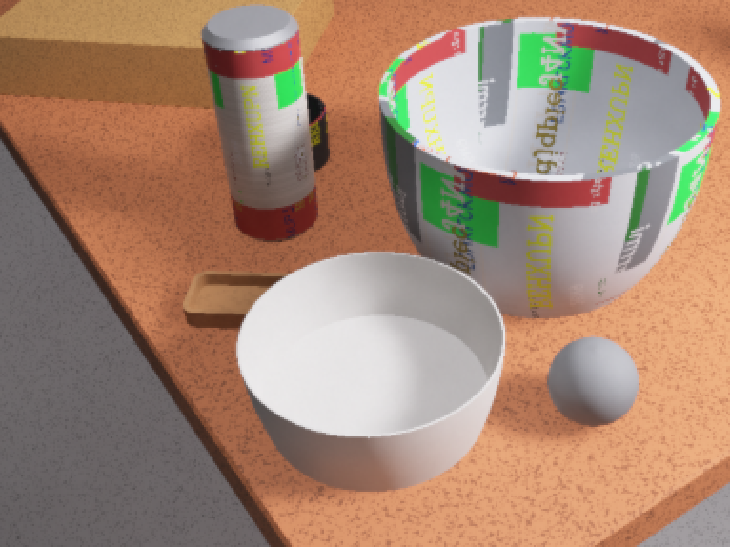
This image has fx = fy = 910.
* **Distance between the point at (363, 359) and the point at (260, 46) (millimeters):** 173
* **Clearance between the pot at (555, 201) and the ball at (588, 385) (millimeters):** 34
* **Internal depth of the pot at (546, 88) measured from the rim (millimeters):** 98
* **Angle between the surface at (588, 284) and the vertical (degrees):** 18
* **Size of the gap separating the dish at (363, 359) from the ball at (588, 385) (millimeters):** 23
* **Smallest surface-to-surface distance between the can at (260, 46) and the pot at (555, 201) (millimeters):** 48
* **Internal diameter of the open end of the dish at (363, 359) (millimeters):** 124
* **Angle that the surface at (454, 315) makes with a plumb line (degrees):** 10
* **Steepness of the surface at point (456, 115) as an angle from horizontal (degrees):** 80
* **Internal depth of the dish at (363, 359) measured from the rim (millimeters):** 38
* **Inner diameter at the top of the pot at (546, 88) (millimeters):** 169
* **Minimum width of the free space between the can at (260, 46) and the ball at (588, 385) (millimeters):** 192
